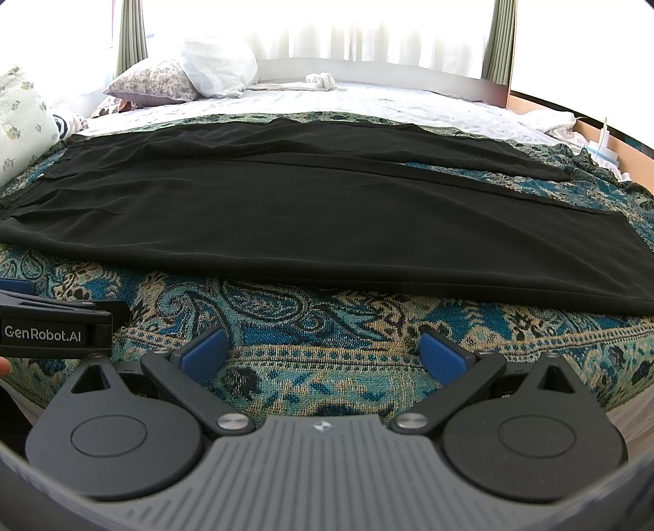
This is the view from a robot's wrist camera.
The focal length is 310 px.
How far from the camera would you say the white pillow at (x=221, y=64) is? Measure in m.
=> approx. 0.932m
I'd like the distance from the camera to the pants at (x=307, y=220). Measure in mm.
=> approx. 239mm
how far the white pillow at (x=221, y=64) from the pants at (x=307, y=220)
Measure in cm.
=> approx. 107.6cm
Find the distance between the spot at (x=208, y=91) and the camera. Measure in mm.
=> approx. 956mm
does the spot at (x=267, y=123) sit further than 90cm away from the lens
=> no
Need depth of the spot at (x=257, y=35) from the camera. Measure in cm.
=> approx. 132.1cm
